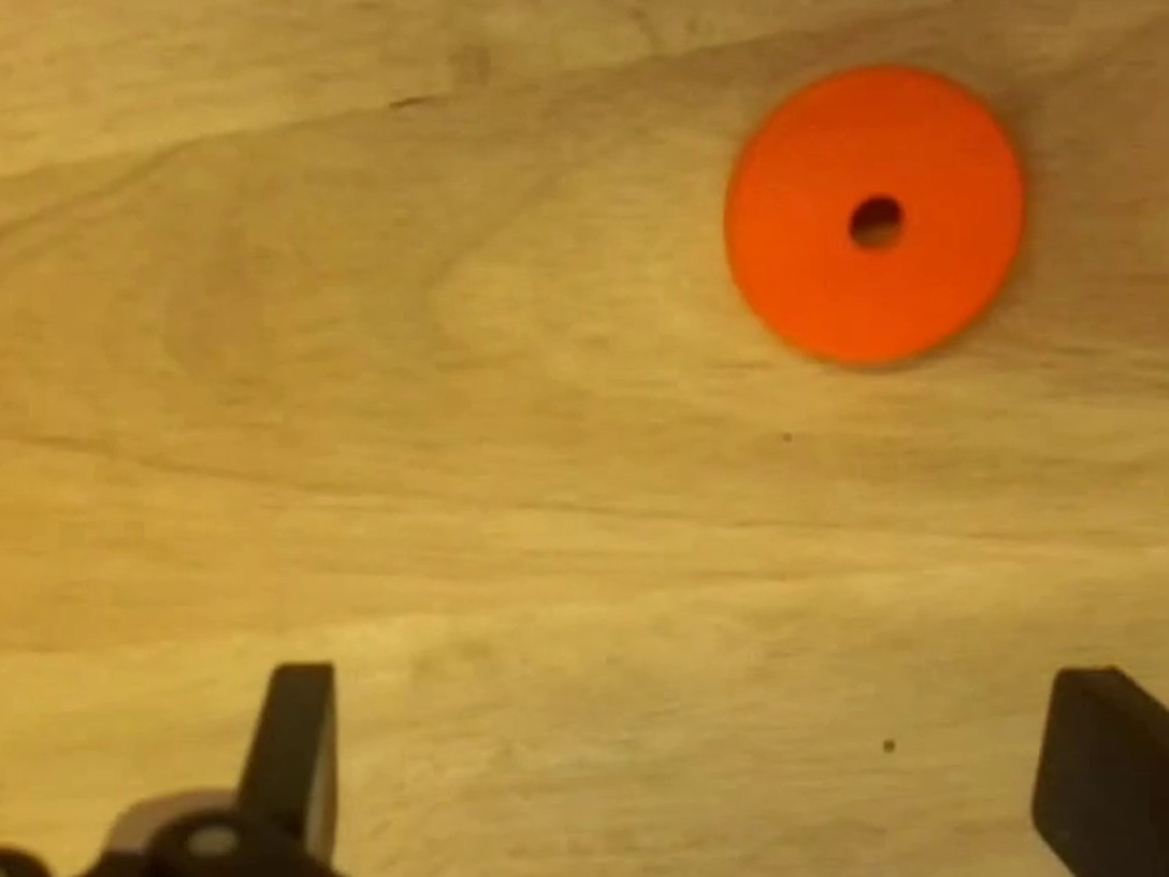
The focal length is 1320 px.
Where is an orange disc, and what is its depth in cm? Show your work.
Position in the image: (877, 184)
Opposite edges: (726, 215), (1023, 215)
Apparent size = 1023 − 726 = 297 px
Actual size ≈ 3.6 cm
Distance from the camera = focal length × actual size ÷ apparent size = 1320 × 3.6 ÷ 297 = 16.0 cm
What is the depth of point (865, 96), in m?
0.163
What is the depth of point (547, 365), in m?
0.191
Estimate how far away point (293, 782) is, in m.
0.128
